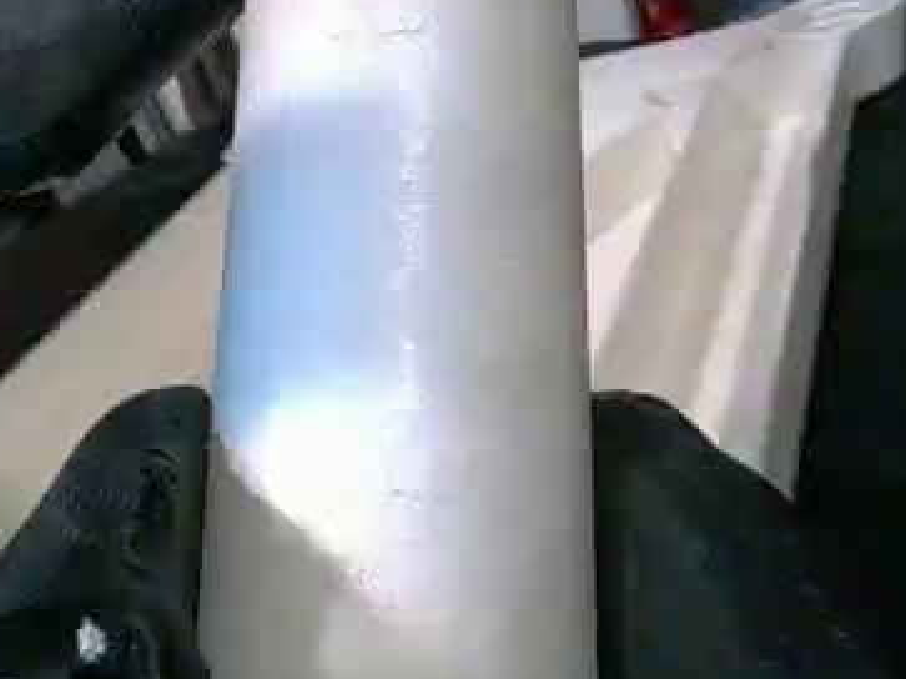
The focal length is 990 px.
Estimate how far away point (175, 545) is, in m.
0.09
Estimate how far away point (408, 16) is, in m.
0.10
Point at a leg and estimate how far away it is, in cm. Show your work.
Location: (395, 143)
Opposite edges: (213, 373), (585, 366)
Apparent size = √((585 − 213)² + (373 − 366)²) = 372 px
Real size ≈ 3.6 cm
Distance from the camera = focal length × real size ÷ apparent size = 990 × 3.6 ÷ 372 = 9.6 cm
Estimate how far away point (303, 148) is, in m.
0.10
